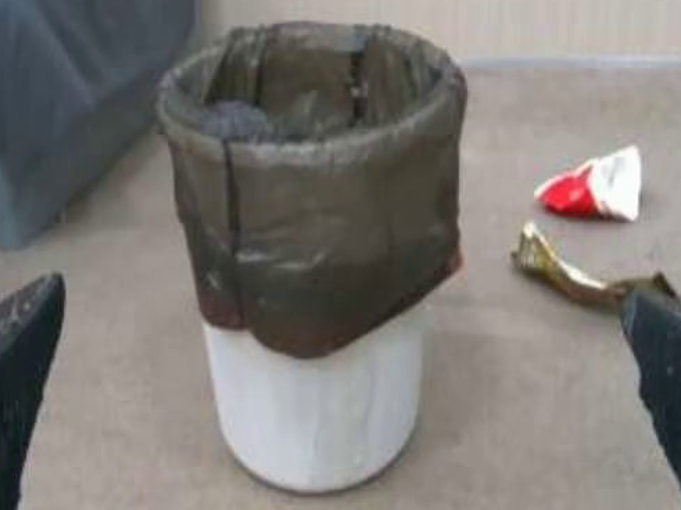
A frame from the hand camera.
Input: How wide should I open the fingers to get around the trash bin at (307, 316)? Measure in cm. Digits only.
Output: 21.8
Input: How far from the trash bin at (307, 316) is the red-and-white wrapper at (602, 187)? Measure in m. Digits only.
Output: 0.614
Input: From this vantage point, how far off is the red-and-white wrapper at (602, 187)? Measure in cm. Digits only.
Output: 91.7
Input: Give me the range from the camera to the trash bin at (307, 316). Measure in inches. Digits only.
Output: 19.5
